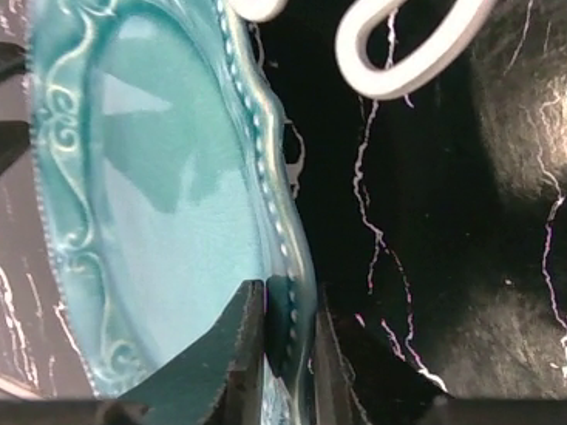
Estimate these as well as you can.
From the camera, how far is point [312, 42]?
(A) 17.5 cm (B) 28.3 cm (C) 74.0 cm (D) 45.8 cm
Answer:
(A)
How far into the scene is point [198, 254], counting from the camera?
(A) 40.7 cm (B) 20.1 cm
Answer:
(B)
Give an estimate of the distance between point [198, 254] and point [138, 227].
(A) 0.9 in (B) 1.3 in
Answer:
(B)
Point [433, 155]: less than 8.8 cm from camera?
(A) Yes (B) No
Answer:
(B)
